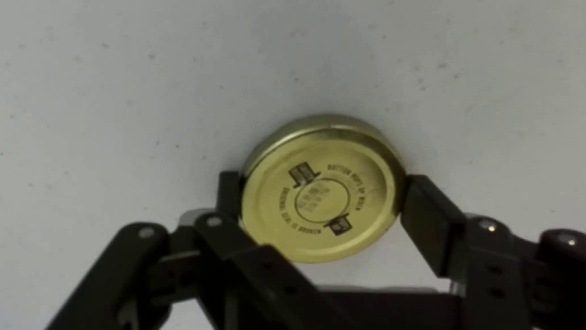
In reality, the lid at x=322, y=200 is 6.1 cm wide.
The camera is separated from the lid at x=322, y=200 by 16.1 cm.
